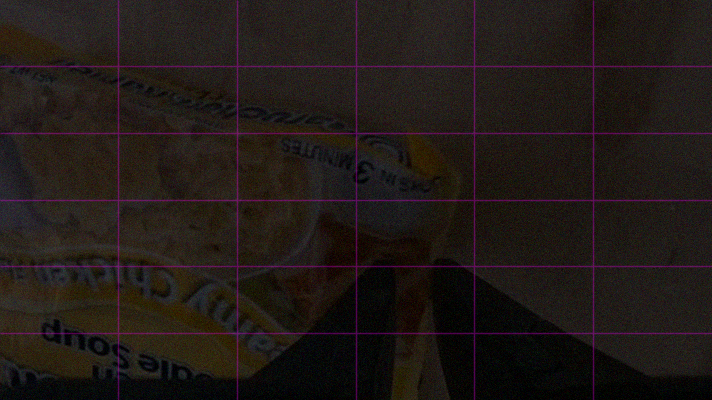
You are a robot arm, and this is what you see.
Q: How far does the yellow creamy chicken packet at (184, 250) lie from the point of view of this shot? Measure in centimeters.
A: 11.4 cm
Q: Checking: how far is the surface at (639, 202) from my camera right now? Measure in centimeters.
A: 10.7 cm
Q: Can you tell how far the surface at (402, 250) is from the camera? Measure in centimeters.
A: 10.6 cm
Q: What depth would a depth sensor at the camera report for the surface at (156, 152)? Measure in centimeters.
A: 11.1 cm
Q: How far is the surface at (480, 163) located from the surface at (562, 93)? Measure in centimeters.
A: 2.5 cm
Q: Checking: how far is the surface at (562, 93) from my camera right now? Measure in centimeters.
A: 10.7 cm
